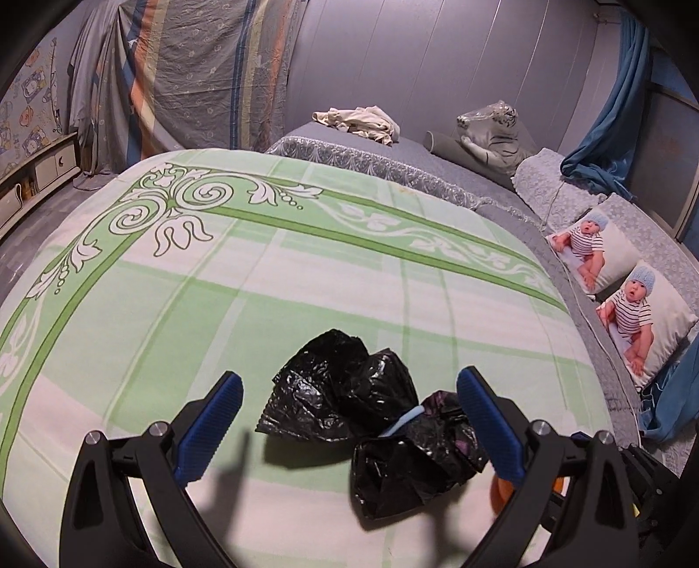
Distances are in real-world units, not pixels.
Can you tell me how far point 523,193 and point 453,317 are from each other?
1848mm

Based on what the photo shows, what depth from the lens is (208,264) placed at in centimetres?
19.5

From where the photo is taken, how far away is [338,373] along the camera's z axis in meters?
0.143

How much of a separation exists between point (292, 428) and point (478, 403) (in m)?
0.086

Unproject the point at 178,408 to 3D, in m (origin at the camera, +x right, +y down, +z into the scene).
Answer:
(-0.096, 0.062, 0.119)

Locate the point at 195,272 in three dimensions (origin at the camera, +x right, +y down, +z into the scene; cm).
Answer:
(-12.0, -2.0, 18.5)

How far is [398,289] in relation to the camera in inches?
9.09

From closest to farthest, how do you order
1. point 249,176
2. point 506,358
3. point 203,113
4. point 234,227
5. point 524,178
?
point 506,358 → point 234,227 → point 249,176 → point 203,113 → point 524,178

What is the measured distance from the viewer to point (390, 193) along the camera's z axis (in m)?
0.361

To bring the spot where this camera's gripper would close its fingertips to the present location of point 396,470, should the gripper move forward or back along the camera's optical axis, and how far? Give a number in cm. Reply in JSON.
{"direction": "back", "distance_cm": 2.6}

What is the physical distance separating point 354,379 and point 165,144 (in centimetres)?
199.1

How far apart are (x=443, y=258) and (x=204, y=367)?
0.256m

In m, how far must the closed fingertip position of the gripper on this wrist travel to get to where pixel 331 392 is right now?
0.021

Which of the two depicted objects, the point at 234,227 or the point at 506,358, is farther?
the point at 234,227

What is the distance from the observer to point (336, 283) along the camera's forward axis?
21.7cm

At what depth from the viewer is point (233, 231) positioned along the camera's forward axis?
230 millimetres

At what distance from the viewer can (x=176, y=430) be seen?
0.219ft

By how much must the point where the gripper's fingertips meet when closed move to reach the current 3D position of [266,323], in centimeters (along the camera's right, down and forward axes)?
(-5.6, -1.7, 4.4)

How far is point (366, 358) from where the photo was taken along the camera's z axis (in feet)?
0.477

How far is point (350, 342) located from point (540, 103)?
97.79 inches

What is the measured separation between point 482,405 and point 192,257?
0.223m

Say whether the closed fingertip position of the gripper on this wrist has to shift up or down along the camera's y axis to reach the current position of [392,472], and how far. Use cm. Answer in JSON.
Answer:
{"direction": "down", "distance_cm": 4.7}

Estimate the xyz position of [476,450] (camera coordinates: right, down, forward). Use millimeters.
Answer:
(65, 79, 111)

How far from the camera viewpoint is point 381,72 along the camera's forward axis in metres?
1.393

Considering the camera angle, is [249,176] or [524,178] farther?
[524,178]

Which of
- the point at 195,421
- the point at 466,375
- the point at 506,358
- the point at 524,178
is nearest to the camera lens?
the point at 195,421

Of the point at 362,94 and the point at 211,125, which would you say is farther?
the point at 362,94
